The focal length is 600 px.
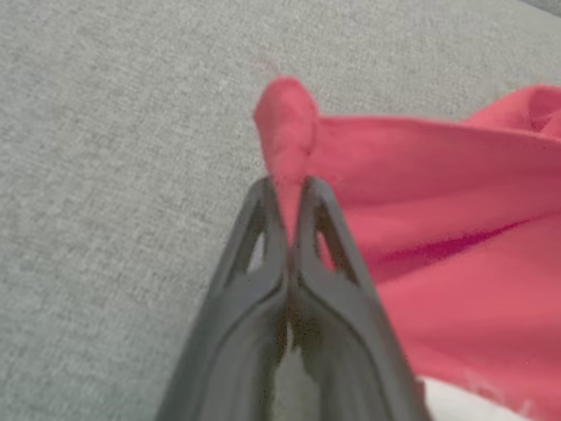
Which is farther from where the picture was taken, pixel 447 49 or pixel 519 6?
pixel 519 6

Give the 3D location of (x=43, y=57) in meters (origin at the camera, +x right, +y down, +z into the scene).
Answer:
(-0.071, -0.046, 0.175)

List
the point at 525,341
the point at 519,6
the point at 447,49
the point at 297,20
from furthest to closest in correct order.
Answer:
the point at 519,6, the point at 447,49, the point at 297,20, the point at 525,341

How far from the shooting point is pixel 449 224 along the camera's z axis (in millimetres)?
159

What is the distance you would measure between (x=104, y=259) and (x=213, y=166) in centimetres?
4.2

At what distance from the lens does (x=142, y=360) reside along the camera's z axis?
0.421 ft

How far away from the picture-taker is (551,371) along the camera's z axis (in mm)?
141

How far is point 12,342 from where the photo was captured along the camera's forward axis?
124 mm

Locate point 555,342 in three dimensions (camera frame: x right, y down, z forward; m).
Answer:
(0.065, 0.031, 0.143)

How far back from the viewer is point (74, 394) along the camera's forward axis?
121mm

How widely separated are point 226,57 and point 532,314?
0.122 meters

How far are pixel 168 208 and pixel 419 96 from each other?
11.0 cm

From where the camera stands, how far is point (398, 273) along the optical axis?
0.155 m

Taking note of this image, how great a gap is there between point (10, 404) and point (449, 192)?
115 mm

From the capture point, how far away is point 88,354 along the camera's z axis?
126mm

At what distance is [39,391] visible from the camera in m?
0.120

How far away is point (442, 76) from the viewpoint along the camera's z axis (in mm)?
231

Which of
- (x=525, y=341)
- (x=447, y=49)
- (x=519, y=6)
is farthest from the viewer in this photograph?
(x=519, y=6)

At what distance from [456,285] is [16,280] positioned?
10.2 cm

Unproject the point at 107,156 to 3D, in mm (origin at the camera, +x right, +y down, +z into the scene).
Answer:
(-46, -15, 158)

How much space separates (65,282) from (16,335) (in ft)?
0.048
